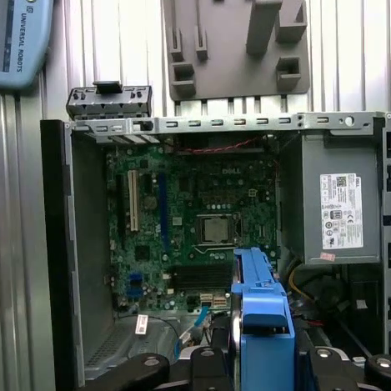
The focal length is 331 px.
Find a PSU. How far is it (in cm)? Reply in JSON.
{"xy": [342, 208], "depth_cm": 34.0}
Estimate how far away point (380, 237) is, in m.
0.339
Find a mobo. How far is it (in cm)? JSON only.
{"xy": [193, 226], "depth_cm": 47.7}
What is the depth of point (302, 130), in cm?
33.5
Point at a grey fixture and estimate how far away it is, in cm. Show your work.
Location: (235, 51)
Edge pixels: (167, 50), (306, 45)
Size in pixels = √((306 − 167)² + (50 − 45)²) = 139 px
Real size ≈ 20.3 cm
Distance = focal length × real size / size in pixels = 331 × 20.3 / 139 = 48.3 cm
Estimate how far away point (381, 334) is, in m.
0.342
